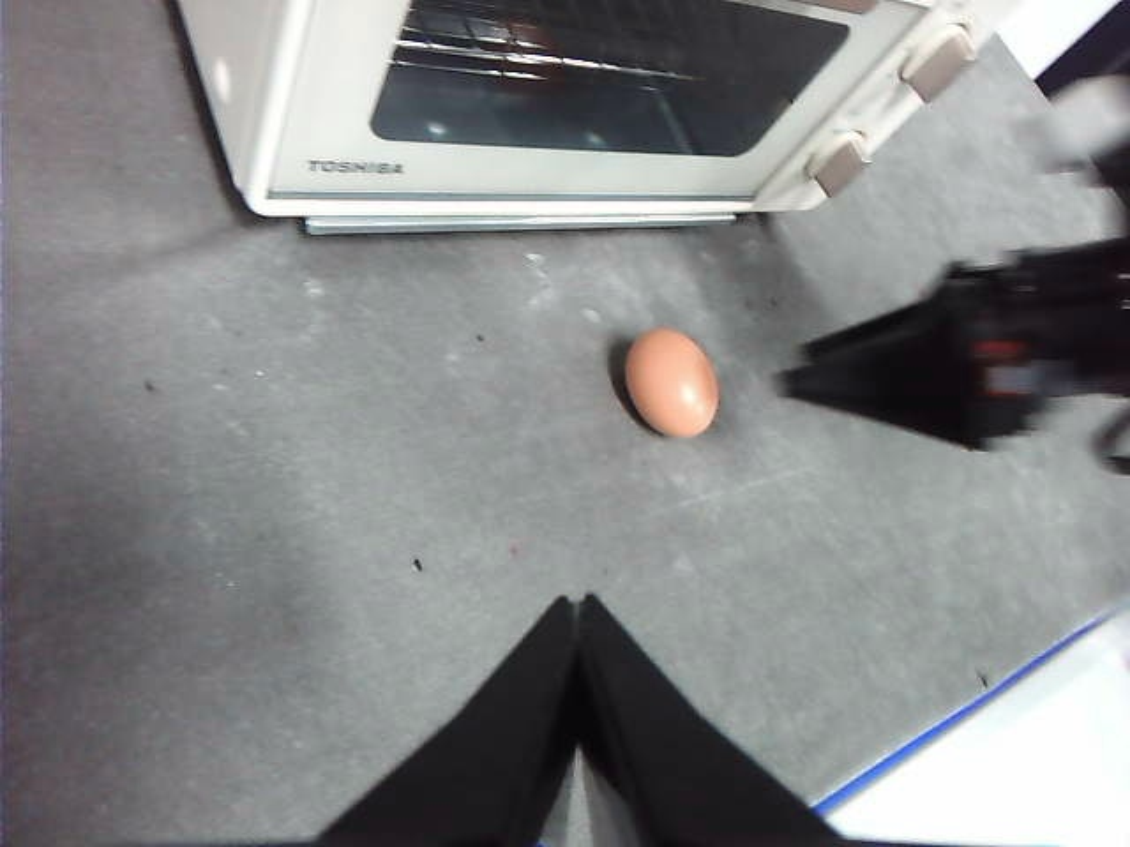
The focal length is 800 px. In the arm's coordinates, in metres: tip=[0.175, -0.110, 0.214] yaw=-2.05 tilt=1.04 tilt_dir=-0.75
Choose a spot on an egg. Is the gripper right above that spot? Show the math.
Egg: at (668, 371)
Where the gripper would land: (339, 830)
Gap right in the picture ≈ 0.124 m
Gap up in the picture ≈ 0.214 m
Picture right, in the arm's axes = (cos(yaw), sin(yaw)) = (cos(-2.05), sin(-2.05)) = (-0.461, -0.887)
Picture up, in the arm's axes = (-sin(yaw), cos(yaw)) = (0.887, -0.461)
Move = gap right × picture right + gap up × picture up = 0.124 × (-0.461, -0.887) + 0.214 × (0.887, -0.461) = (0.133, -0.209) m
New position = tip + move = (0.175, -0.110) + (0.133, -0.209) = (0.308, -0.319) m
Distance to move = √(0.133² + (-0.209)²) = 0.248 m
Lined up (within 0.02 m)? 0.248 ≥ 0.02, so no
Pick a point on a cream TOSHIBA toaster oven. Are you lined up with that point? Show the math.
Cream TOSHIBA toaster oven: at (375, 115)
Where the gripper would land: (339, 830)
Gap right in the picture ≈ -0.045 m, ignoring height (the point only appears right of the landing spot because of the viewpoint)
Gap up in the picture ≈ 0.236 m
Picture right, in the arm's axes = (cos(yaw), sin(yaw)) = (cos(-2.05), sin(-2.05)) = (-0.461, -0.887)
Picture up, in the arm's axes = (-sin(yaw), cos(yaw)) = (0.887, -0.461)
Move = gap right × picture right + gap up × picture up = -0.045 × (-0.461, -0.887) + 0.236 × (0.887, -0.461) = (0.230, -0.069) m
New position = tip + move = (0.175, -0.110) + (0.230, -0.069) = (0.405, -0.179) m
Distance to move = √(0.230² + (-0.069)²) = 0.240 m
Lined up (within 0.02 m)? 0.240 ≥ 0.02, so no
